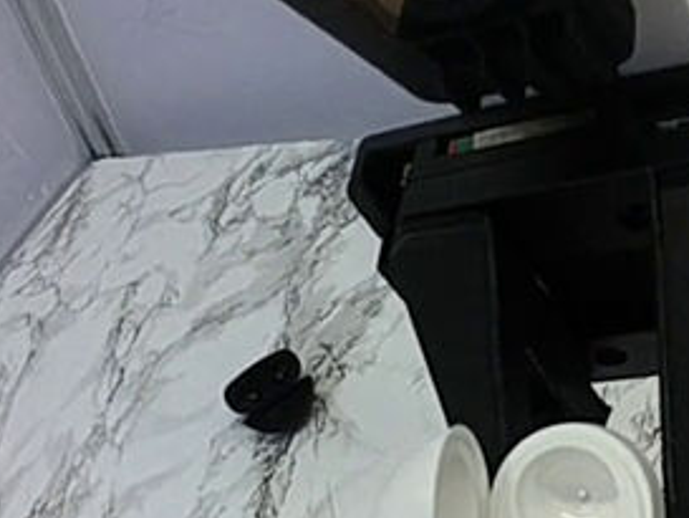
**Question:** I'd like the distance from the camera to the surface at column 407, row 228. Answer in mm.
**Answer:** About 156 millimeters

**Question:** The surface at column 465, row 337 and the surface at column 162, row 453: which one is nearer to the camera?
**Answer:** The surface at column 465, row 337

**Question:** What's the depth of the surface at column 26, row 162 in this frame? Answer in mm.
**Answer:** About 817 millimeters

**Question:** does the surface at column 309, row 203 sit further than 300 millimeters away from the lens
Write 1 for yes and 0 for no.
**Answer:** 1

**Question:** Can you tell how far the surface at column 248, row 261 is from the camera? Answer in mm.
**Answer:** About 624 millimeters

